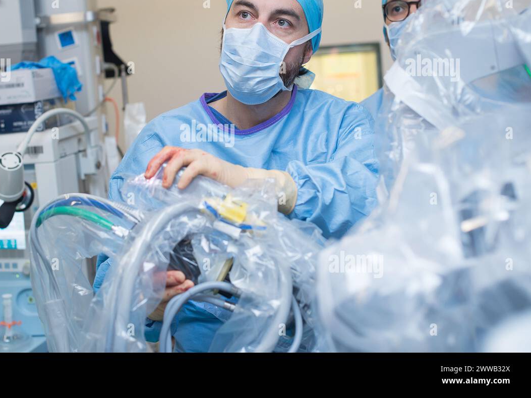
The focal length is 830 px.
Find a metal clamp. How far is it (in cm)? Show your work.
Position in the image: (67, 19)
Edges: (36, 21), (99, 15)
Span in the image = √((99 − 36)² + (21 − 15)²) = 63 px
Real span ≈ 21.6 cm
Distance = focal length × real span ÷ span in the image = 830 × 21.6 ÷ 63 = 284.6 cm
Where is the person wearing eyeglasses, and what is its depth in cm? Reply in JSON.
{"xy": [398, 11], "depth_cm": 257.9}
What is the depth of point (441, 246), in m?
1.230
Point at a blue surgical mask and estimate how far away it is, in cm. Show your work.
Position in the image: (255, 63)
Edges: (234, 96), (271, 34)
Span in the image = √((271 − 234)² + (96 − 34)²) = 72 px
Real span ≈ 17.7 cm
Distance = focal length × real span ÷ span in the image = 830 × 17.7 ÷ 72 = 204.0 cm
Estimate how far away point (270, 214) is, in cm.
154.0
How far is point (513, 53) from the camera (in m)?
1.473
